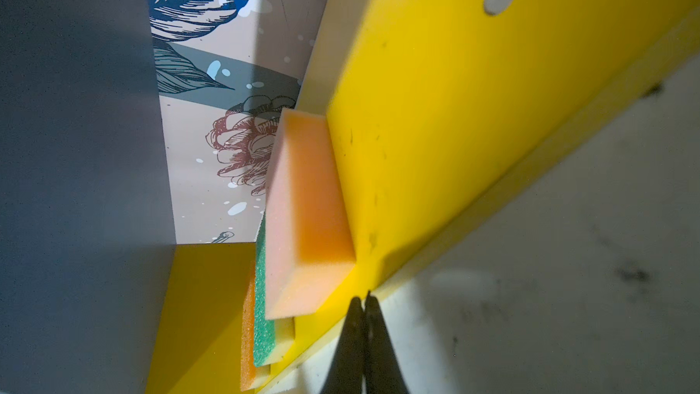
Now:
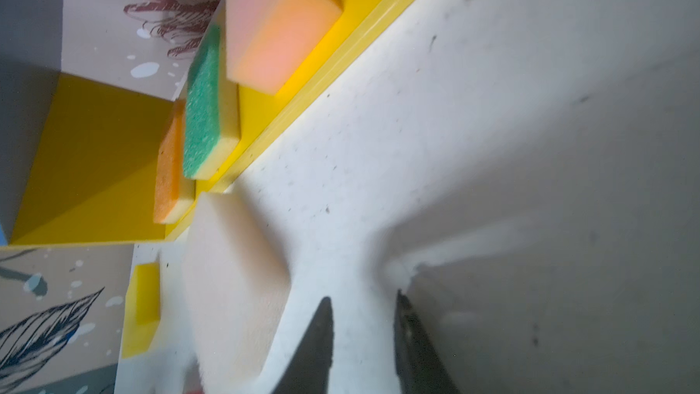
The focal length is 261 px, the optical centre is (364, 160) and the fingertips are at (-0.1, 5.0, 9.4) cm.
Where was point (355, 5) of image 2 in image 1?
[363, 262]
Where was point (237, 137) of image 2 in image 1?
[292, 338]
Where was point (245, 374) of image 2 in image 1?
out of view
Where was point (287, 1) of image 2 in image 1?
[297, 280]
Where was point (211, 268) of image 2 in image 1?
out of view
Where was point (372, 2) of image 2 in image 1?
[375, 267]
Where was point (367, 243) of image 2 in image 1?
out of view
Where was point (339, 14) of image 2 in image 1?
[353, 265]
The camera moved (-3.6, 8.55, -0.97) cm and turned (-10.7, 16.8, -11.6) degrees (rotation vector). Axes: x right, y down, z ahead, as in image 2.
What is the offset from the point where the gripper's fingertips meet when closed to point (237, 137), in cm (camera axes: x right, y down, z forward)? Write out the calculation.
In image 1: (292, 338)
Lens distortion: small, but non-square pixels can throw off triangulation
Estimated depth ≈ 19.8 cm
Right of the camera ≈ -9.7 cm
Down from the camera ≈ -1.6 cm
Offset = (right, down, depth) − fingertips = (-9.7, -1.6, 19.8) − (-0.1, 5.0, 9.4) = (-9.6, -6.6, 10.4) cm
Between the fingers? no
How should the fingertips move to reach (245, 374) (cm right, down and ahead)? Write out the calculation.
In image 1: out of view, so can't triangulate
Estimated depth ≈ 15.1 cm
Right of the camera ≈ -6.9 cm
Down from the camera ≈ 11.6 cm
Offset = (right, down, depth) − fingertips = (-6.9, 11.6, 15.1) − (-0.1, 5.0, 9.4) = (-6.8, 6.6, 5.7) cm
Between the fingers? no
